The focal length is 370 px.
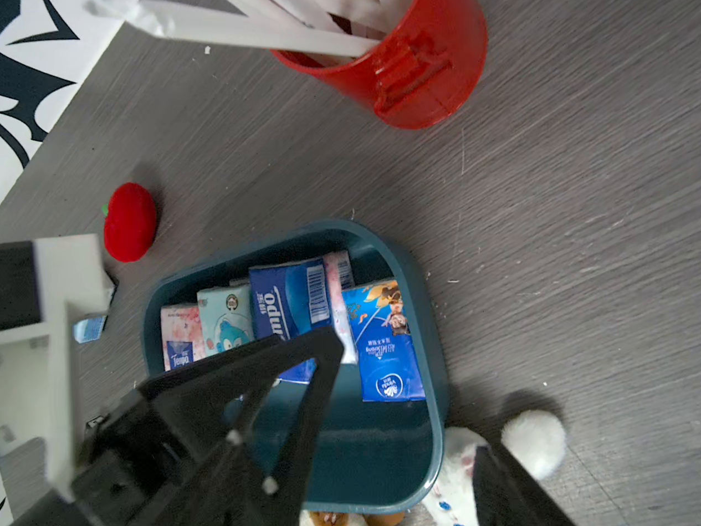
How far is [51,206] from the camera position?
555 millimetres

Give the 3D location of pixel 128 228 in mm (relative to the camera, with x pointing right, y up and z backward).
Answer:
(-216, 32, -377)

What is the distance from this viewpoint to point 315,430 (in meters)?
0.153

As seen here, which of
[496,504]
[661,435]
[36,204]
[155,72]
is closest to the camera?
[496,504]

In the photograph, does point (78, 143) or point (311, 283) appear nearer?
point (311, 283)

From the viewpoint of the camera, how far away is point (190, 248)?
0.396m

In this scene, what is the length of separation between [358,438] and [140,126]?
0.382 m

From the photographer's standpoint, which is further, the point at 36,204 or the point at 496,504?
the point at 36,204

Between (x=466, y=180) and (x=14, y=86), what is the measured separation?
549 mm

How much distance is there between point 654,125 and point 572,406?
15.7 cm

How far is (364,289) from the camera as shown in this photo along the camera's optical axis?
0.811 feet

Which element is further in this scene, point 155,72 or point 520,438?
point 155,72

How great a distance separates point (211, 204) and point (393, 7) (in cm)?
26.7

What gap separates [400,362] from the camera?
9.41 inches

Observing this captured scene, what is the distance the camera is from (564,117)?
20.9 centimetres

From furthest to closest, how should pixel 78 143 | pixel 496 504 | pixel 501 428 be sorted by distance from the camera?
pixel 78 143
pixel 501 428
pixel 496 504

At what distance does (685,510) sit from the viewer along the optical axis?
20.0cm

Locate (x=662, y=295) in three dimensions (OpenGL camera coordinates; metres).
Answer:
(0.170, -0.016, -0.194)

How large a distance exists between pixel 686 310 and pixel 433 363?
137 mm

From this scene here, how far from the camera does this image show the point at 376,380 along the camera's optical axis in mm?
250

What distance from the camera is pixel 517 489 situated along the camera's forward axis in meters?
0.074

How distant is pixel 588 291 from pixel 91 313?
0.246 meters

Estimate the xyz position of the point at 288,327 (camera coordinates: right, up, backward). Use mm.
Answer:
(-40, -39, -252)
